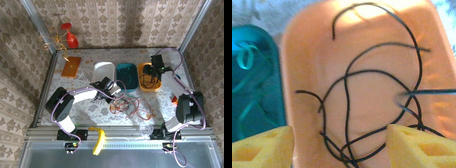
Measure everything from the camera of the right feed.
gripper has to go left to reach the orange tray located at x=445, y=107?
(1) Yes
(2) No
2
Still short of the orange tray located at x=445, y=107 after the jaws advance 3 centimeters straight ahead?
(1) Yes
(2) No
1
